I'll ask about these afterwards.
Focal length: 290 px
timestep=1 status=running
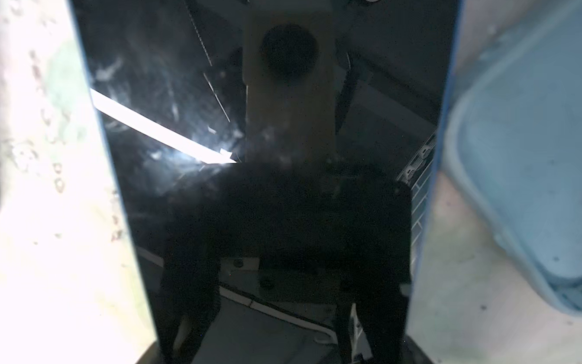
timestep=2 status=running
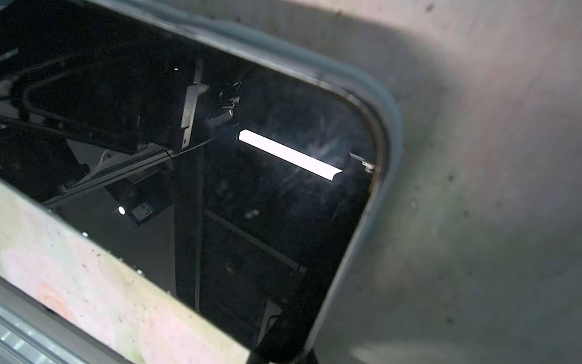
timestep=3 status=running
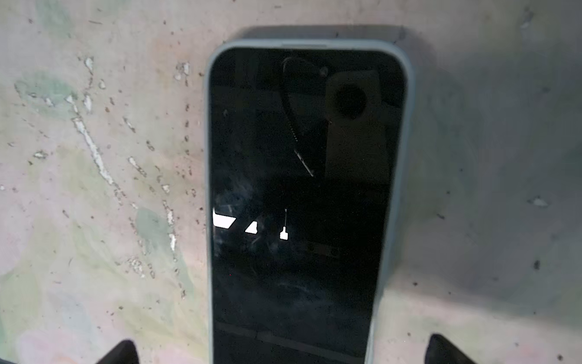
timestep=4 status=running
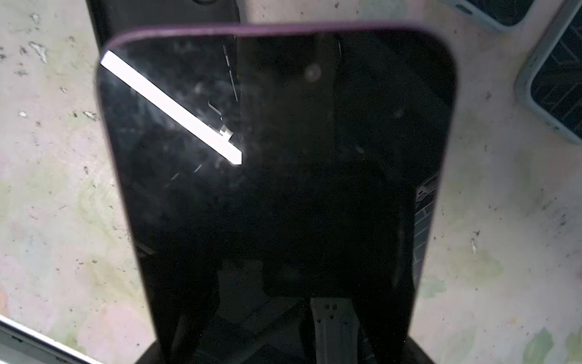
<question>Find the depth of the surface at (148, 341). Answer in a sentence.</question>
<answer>By my estimate, the surface at (148, 341) is 20.0 centimeters from the camera.</answer>
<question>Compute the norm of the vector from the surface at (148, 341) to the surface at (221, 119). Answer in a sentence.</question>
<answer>A straight line from the surface at (148, 341) to the surface at (221, 119) would be 20.3 centimeters long.</answer>
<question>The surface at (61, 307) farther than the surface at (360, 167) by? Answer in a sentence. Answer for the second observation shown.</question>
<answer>Relative to the camera, the surface at (61, 307) is deeper than the surface at (360, 167) by 8.0 centimeters.</answer>
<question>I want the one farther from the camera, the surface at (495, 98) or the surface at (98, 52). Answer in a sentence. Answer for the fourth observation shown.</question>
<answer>Of the surface at (495, 98) and the surface at (98, 52), the one with the larger depth is the surface at (495, 98).</answer>
